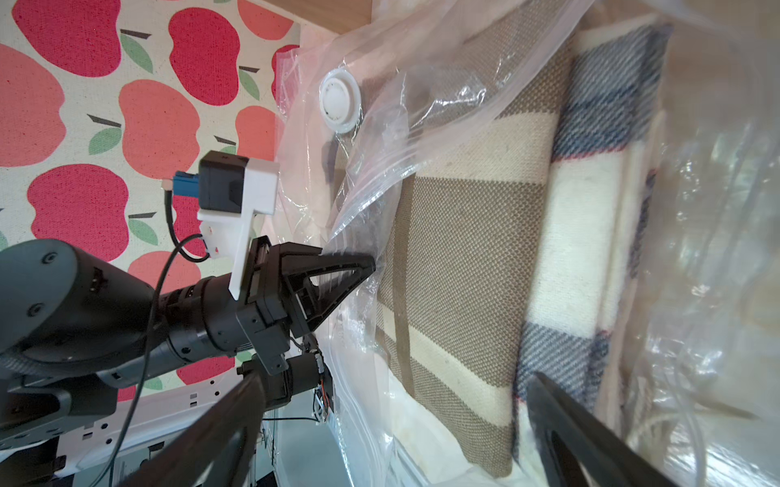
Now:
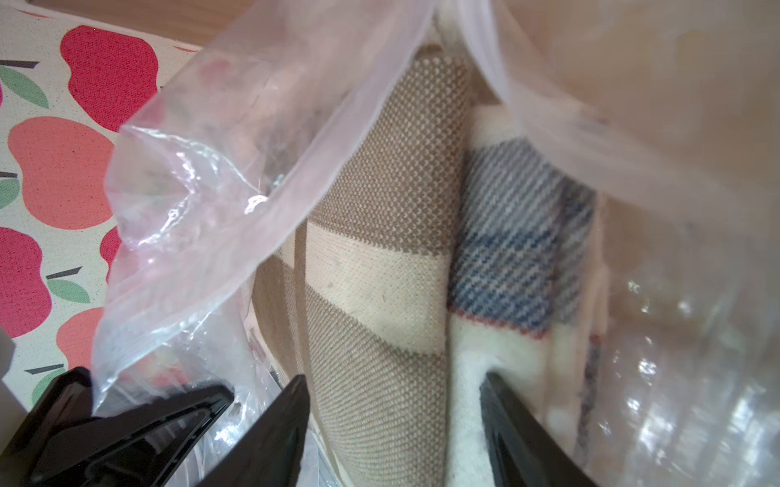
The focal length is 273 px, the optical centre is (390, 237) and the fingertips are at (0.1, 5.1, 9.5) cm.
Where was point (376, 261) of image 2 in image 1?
[501, 127]
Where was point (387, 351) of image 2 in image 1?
[503, 188]
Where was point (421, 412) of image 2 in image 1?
[523, 229]
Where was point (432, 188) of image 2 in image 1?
[554, 69]
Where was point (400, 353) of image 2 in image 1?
[515, 185]
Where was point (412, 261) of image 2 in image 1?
[534, 117]
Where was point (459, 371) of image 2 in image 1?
[552, 201]
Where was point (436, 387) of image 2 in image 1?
[537, 210]
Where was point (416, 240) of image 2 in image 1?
[539, 103]
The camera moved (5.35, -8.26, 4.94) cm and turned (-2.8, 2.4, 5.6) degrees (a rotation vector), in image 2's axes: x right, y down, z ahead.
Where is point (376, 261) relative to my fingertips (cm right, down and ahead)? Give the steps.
Same point in image 1: (501, 127)
Lens distortion: small, but non-square pixels can throw off triangulation
Depth ≈ 10.2 cm
Right of the camera = (x - centre x) × depth / focal length = (376 - 390) × 10.2 / 273 = -0.5 cm
Down from the camera = (y - centre y) × depth / focal length = (261 - 237) × 10.2 / 273 = 0.9 cm
Offset = (right, down, depth) - fingertips = (-0.5, 0.9, 10.2) - (0.1, 5.1, 9.5) = (-0.6, -4.2, 0.7) cm
Is that point where the fingertips would close? no
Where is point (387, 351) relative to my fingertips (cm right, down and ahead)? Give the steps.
Same point in image 1: (503, 188)
Lens distortion: small
Corrected for the turn = (503, 188) rotated by (2.8, -2.4, -5.6) degrees = (485, 165)
Parallax in y = 165 - 351 = -186 px
Pixels from centre = 165 - 237 = -72 px
Depth = (focal length × move down - pixels from centre × move ahead) / parallax = (273 × (-8.26) - (-72) × 4.94) / (-186) = (-2254.98 - (-355.68)) / (-186) = -1899.3 / (-186) = 10.2 cm
Right of the camera ≈ -0.1 cm
Down from the camera ≈ 4.0 cm
Offset = (right, down, depth) - fingertips = (-0.1, 4.0, 10.2) - (0.1, 5.1, 9.5) = (-0.2, -1.1, 0.7) cm
Is that point where the fingertips would close? maybe
